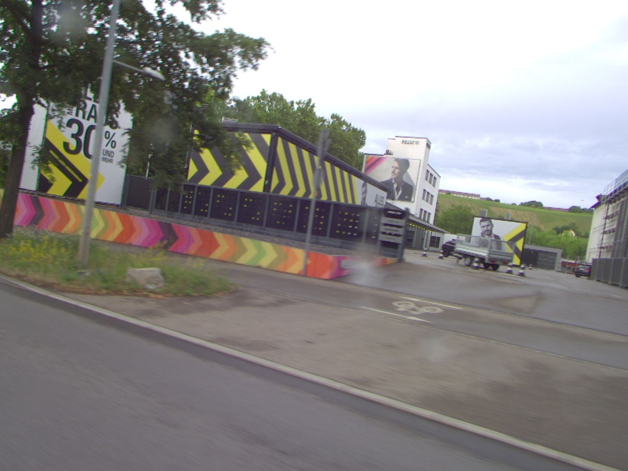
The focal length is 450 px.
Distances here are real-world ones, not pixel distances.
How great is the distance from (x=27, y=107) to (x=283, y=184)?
1682 centimetres

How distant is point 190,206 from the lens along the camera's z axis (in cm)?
2295

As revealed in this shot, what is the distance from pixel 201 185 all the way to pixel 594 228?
238 ft

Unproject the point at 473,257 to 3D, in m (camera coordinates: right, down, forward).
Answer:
(9.02, 1.21, 25.70)

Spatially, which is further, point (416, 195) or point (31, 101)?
point (416, 195)

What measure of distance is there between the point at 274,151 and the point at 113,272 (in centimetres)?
1826

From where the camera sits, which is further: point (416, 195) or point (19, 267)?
point (416, 195)

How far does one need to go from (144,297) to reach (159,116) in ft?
17.7

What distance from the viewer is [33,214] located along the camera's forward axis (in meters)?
19.8

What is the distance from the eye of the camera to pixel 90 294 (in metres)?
7.84

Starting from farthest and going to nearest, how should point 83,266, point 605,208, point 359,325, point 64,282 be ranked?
point 605,208 > point 83,266 > point 64,282 > point 359,325

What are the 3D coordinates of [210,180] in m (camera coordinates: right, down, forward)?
(-6.42, -3.31, 27.36)

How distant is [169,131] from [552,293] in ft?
43.8

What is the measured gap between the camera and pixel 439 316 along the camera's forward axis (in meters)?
9.07

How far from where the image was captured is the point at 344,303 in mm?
9286

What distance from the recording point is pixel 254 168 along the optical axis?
85.8 ft

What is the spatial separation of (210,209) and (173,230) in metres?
6.82

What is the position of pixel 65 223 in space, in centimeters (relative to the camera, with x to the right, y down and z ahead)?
(-1072, -50, 1865)

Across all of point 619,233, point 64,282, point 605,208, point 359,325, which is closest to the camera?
point 359,325

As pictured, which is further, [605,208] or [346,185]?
[605,208]

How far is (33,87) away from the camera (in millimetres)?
10860

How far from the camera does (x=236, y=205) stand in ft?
71.7

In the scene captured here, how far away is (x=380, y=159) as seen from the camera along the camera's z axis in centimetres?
7731
